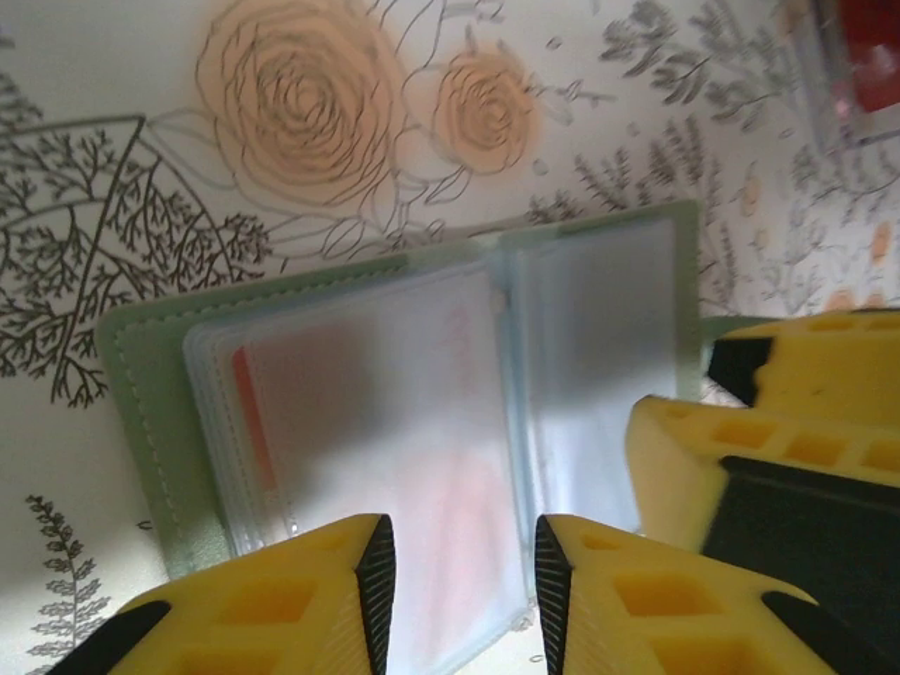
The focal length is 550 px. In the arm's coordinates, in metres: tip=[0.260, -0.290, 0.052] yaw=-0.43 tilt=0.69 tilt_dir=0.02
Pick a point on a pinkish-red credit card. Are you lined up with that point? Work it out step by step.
Pinkish-red credit card: at (436, 485)
Where the gripper would land if lowered vertically: (388, 485)
Gap right in the image ≈ 0.012 m
Gap up in the image ≈ -0.004 m
Image right, in the arm's axes = (cos(yaw), sin(yaw)) = (cos(-0.43), sin(-0.43)) = (0.909, -0.417)
Image up, in the arm's axes = (-sin(yaw), cos(yaw)) = (0.417, 0.909)
Move = gap right * image right + gap up * image up = 0.012 * (0.909, -0.417) + (-0.004) * (0.417, 0.909) = (0.009, -0.009) m
New position = tip + move = (0.260, -0.290) + (0.009, -0.009) = (0.269, -0.299) m
Length of the move = sqrt(0.009^2 + (-0.009)^2) = 0.013 m
Lined up (within 0.02 m)? 0.013 < 0.02, so yes
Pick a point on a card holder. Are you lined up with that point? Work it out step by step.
Card holder: at (155, 408)
Where the gripper would land if lowered vertically: (388, 485)
Gap right in the image ≈ -0.041 m
Gap up in the image ≈ 0.022 m
Image right, in the arm's axes = (cos(yaw), sin(yaw)) = (cos(-0.43), sin(-0.43)) = (0.909, -0.417)
Image up, in the arm's axes = (-sin(yaw), cos(yaw)) = (0.417, 0.909)
Move = gap right * image right + gap up * image up = -0.041 * (0.909, -0.417) + 0.022 * (0.417, 0.909) = (-0.028, 0.037) m
New position = tip + move = (0.260, -0.290) + (-0.028, 0.037) = (0.232, -0.253) m
Length of the move = sqrt((-0.028)^2 + 0.037^2) = 0.046 m
Lined up (within 0.02 m)? 0.046 >= 0.02, so no
